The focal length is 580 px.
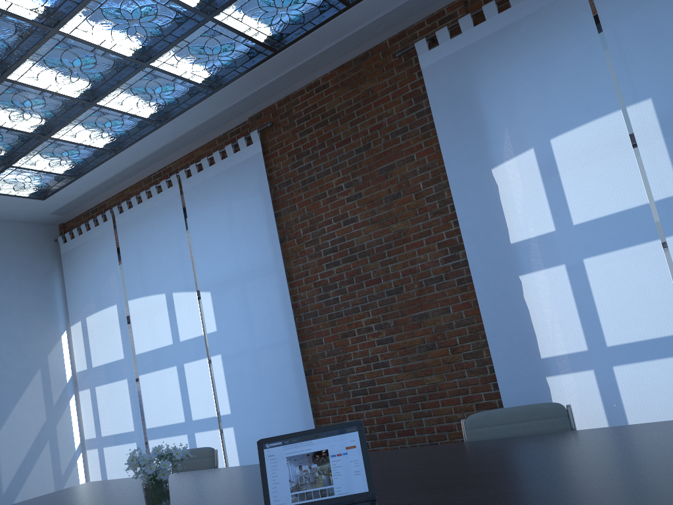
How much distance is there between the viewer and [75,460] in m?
7.43

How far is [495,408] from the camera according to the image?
14.7 feet

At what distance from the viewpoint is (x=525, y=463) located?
2.13 m

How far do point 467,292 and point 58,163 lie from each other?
4.52m

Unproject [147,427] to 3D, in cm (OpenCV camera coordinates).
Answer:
(-220, 177, 678)

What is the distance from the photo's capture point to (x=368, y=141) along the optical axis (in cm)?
520

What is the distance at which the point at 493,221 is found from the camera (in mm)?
4448

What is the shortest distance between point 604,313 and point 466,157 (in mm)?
1562

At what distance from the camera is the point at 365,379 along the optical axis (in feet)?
17.0

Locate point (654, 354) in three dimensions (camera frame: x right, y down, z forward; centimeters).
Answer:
(208, 52, 381)

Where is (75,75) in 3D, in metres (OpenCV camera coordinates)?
(-2.12, -1.62, 4.73)

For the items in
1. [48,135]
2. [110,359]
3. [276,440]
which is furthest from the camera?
[110,359]

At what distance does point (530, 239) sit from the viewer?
4.28m

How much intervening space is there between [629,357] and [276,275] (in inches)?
124

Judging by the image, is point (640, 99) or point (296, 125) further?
point (296, 125)

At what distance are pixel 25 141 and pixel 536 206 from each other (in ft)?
15.5

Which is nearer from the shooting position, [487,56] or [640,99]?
[640,99]

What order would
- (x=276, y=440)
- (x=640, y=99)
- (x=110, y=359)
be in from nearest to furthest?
(x=276, y=440), (x=640, y=99), (x=110, y=359)

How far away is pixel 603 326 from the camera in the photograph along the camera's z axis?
13.1 ft

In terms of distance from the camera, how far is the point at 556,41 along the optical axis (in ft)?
13.8

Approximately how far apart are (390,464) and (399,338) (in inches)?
92.6

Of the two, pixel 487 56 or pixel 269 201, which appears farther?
pixel 269 201

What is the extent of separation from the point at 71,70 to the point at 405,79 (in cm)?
272
